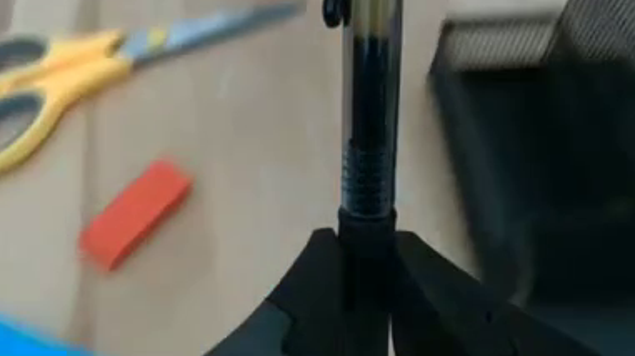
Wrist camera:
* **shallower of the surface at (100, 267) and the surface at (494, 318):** The surface at (494, 318)
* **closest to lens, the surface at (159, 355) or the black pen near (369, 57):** The black pen near (369, 57)
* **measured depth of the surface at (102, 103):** 25.0 centimetres
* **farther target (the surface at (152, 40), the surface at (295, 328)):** The surface at (152, 40)
